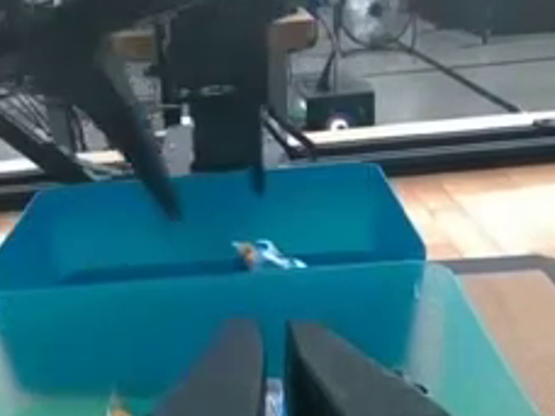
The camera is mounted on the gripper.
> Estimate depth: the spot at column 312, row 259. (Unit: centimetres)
Somewhere near 60.9 centimetres.
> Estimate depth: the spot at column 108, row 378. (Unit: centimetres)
Somewhere near 43.6 centimetres.
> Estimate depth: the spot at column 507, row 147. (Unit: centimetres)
Somewhere near 78.7 centimetres.
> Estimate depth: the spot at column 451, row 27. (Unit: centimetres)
Somewhere near 567.0 centimetres.
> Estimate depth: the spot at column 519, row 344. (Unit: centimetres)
Somewhere near 47.1 centimetres.
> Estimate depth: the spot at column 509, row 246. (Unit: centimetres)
Somewhere near 60.2 centimetres.
